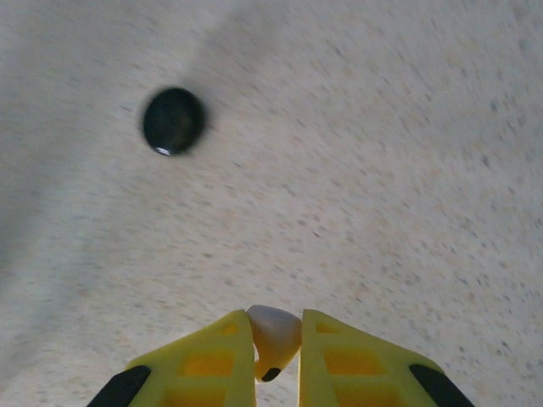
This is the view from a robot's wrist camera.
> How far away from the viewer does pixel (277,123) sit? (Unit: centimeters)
22.4 cm or so.
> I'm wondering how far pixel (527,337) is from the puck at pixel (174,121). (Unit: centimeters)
They're about 24.3 cm apart.
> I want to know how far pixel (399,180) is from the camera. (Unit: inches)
That's 7.8 in.
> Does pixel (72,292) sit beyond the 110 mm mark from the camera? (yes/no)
yes
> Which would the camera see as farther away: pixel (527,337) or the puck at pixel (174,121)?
Looks like the puck at pixel (174,121).
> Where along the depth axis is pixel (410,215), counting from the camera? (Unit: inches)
I'd say 7.7 in.
